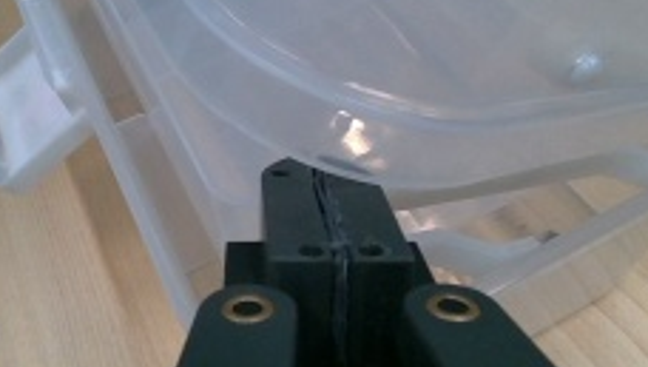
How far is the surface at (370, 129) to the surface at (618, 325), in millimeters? Just about 183 mm.
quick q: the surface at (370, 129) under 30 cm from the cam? Yes.
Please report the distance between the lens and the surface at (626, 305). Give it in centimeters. It's roughly 26.2 cm from the lens.
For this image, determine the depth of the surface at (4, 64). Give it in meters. It's roughly 0.250 m from the lens.
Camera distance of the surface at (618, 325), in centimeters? Maybe 25.7 cm.
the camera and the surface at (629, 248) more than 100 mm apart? Yes.
